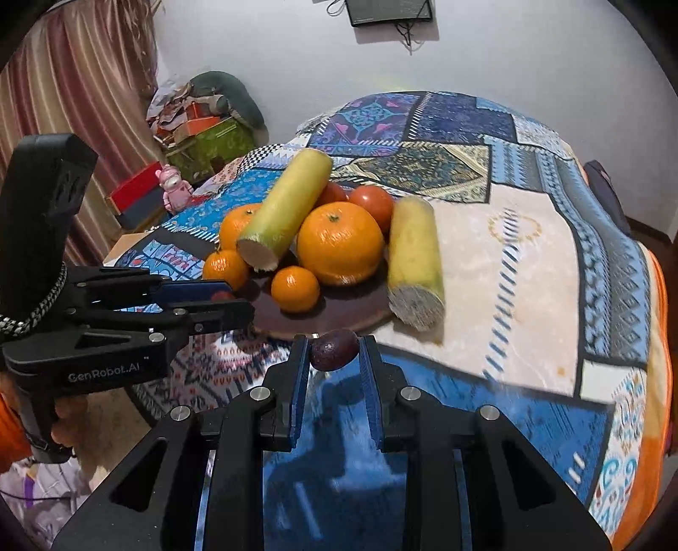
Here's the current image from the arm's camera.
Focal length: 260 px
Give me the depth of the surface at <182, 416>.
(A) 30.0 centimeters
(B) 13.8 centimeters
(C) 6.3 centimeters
(C) 6.3 centimeters
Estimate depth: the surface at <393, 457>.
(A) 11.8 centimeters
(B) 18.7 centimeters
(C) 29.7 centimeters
(A) 11.8 centimeters
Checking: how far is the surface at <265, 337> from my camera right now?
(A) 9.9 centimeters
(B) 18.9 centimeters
(B) 18.9 centimeters
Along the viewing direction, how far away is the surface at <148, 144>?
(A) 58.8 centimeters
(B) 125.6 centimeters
(B) 125.6 centimeters
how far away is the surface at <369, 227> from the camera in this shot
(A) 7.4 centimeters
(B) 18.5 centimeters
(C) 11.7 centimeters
(B) 18.5 centimeters
